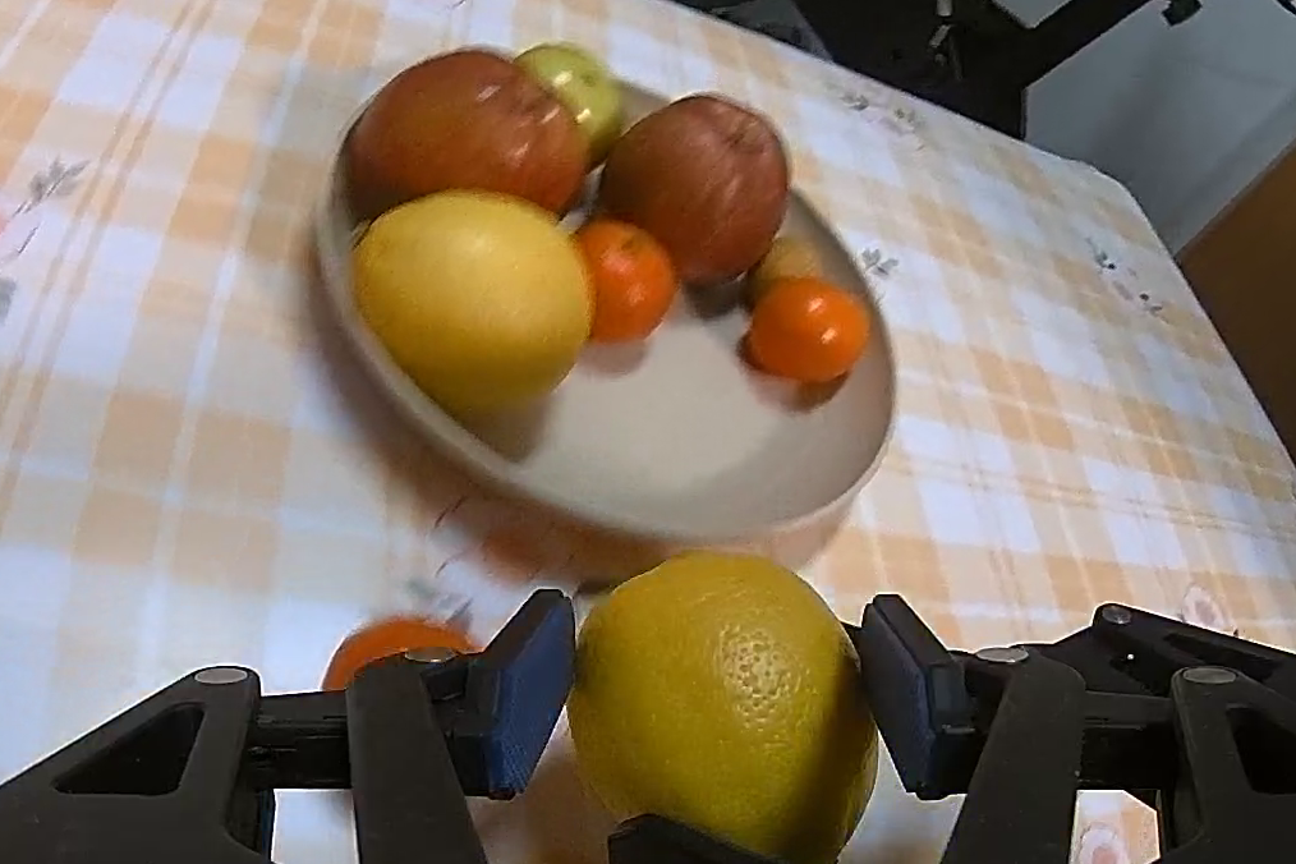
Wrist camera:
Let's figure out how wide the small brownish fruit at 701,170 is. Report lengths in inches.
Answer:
~2.3in.
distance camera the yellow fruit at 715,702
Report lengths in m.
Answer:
~0.141m.
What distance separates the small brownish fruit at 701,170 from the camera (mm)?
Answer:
~294mm.
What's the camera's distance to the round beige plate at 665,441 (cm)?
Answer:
~28.6cm.
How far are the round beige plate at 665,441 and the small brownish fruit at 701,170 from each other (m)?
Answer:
~0.085m.
